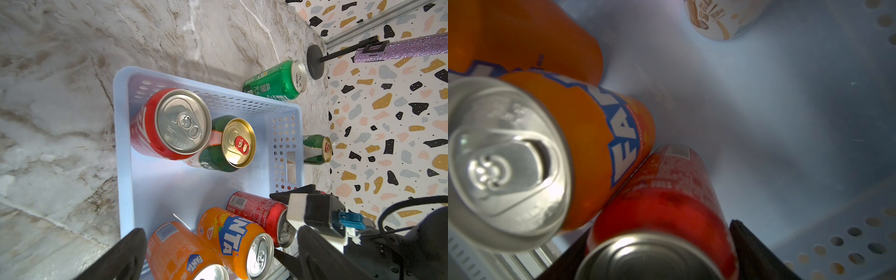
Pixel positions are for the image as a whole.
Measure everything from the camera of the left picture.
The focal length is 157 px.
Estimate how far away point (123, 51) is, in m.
0.211
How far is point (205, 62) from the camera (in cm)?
29.0
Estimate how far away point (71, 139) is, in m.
0.179
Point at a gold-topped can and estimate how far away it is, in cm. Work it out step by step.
Pixel: (315, 150)
Endpoints: (317, 134), (318, 164)
Size in the image = √((318 - 317)² + (164 - 134)²) = 30 px
Actual size ≈ 6.2 cm
Distance from the camera = focal length × actual size / size in the image = 157 × 6.2 / 30 = 32.4 cm
